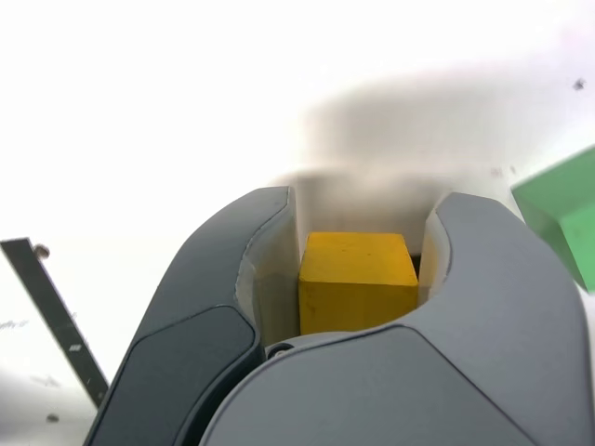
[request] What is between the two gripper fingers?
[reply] A yellow block
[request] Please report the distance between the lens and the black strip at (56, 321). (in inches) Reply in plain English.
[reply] It's 9.0 inches away.
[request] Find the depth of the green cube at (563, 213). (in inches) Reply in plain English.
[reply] 5.5 inches from the camera.
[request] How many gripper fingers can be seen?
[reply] Two
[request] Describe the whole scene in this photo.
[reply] A grey two-fingered gripper reaches over a bright white surface, with a yellow block between its fingers. Part of a green block shows at the right edge, and a dark strip lies at the lower left. A few small dark marks are scattered on the surface.
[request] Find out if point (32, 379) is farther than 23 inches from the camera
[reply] no
